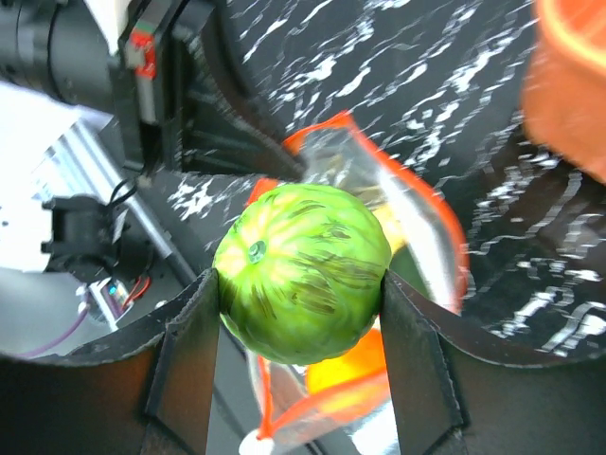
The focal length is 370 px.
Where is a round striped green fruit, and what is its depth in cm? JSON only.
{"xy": [301, 263], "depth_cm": 12.7}
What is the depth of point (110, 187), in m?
0.578
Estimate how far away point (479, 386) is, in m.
0.063
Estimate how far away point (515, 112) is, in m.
0.428
